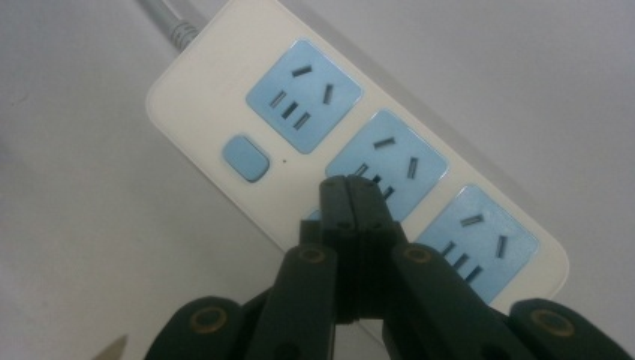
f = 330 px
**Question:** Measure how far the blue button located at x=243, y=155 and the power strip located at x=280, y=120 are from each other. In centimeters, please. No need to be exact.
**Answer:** Roughly 2 centimeters.

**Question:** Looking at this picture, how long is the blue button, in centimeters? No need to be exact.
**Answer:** Roughly 2 centimeters.

